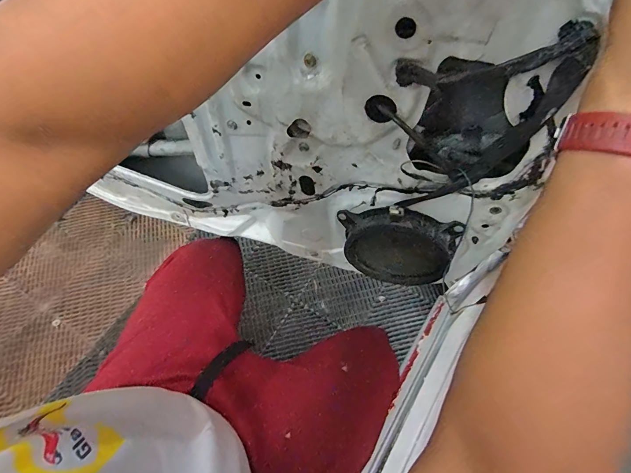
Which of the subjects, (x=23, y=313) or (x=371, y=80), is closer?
(x=371, y=80)

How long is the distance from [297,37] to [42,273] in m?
1.070

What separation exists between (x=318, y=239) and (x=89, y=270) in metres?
0.790

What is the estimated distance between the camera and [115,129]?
185mm

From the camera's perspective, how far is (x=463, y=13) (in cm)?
28.2

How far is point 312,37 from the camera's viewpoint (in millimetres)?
350

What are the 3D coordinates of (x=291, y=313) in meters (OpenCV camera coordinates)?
(-0.068, 0.223, 0.987)

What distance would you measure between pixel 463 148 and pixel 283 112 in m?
0.214

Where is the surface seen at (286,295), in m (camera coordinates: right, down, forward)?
(-0.085, 0.172, 1.012)

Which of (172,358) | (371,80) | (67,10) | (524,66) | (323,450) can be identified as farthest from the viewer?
(172,358)

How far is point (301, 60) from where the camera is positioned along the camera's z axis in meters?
0.370

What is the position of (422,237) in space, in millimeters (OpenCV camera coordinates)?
(155, 2, 496)

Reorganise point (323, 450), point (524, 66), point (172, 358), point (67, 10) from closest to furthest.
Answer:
1. point (67, 10)
2. point (524, 66)
3. point (323, 450)
4. point (172, 358)

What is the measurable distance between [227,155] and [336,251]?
0.264m

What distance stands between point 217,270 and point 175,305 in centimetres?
10.1

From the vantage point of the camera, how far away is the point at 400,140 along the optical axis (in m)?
0.402

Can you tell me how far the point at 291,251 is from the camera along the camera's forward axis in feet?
2.273

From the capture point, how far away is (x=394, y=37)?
0.311 metres

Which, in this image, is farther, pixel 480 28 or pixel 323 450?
pixel 323 450

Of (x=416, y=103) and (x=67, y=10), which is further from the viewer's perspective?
(x=416, y=103)

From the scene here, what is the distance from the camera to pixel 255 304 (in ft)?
3.248

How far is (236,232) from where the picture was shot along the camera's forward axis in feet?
2.320

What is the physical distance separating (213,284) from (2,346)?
0.687 meters
